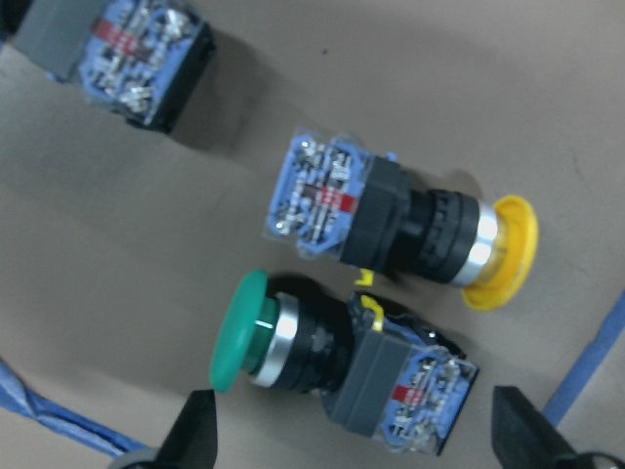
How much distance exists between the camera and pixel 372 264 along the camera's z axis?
12.9 centimetres

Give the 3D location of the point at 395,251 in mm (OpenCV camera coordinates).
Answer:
(24, 5, 136)

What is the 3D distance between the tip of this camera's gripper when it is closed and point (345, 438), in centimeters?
2.1

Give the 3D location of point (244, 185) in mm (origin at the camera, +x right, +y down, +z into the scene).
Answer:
(-24, -17, 153)

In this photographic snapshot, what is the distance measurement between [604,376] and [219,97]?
0.594 feet

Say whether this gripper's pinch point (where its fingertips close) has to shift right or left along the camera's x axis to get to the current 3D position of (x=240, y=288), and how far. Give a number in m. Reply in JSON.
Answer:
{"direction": "left", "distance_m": 0.036}

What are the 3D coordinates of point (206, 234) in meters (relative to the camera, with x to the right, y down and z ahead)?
(-0.037, 0.000, 0.154)

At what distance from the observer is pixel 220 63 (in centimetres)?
14.7

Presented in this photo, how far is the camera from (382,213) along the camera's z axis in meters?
0.126

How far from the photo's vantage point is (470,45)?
0.509 ft

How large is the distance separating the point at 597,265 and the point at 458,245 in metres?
0.080

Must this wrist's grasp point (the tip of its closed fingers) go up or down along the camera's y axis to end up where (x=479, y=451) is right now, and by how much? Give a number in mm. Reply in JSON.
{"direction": "down", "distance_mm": 28}

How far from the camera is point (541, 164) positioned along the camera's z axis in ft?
0.539

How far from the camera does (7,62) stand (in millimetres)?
140

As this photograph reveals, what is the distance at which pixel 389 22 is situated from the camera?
151mm

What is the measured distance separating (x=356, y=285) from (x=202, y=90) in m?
0.085

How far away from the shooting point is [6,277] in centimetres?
14.9

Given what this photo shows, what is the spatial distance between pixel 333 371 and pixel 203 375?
5.3 cm

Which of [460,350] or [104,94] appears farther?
[460,350]

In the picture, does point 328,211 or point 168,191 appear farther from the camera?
point 168,191

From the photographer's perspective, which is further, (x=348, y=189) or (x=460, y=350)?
(x=460, y=350)

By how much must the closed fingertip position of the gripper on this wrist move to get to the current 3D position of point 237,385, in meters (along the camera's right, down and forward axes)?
(-0.040, -0.004, 0.003)

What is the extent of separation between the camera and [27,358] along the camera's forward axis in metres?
0.154

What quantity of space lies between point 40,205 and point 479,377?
0.168m
